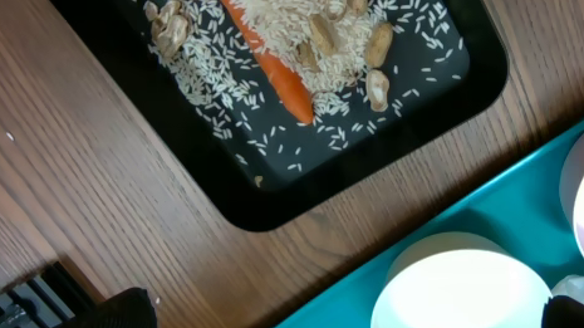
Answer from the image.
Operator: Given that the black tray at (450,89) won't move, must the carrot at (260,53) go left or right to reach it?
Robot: right
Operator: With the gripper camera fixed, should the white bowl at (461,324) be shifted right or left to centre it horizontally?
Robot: left
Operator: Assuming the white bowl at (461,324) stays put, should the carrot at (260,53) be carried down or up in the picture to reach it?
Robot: down
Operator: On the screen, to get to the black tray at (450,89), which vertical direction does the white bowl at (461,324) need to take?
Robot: up
